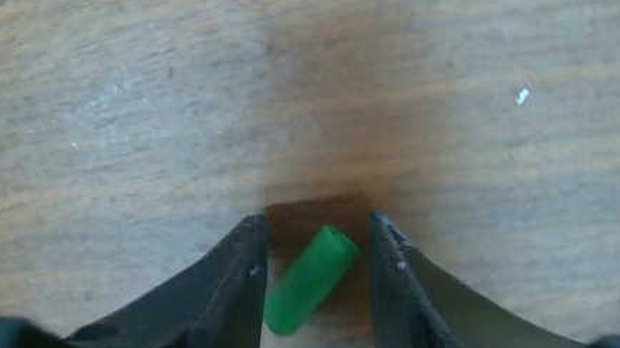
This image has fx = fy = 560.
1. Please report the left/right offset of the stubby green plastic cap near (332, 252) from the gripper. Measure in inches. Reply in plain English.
Best guess: 0.2 inches right.
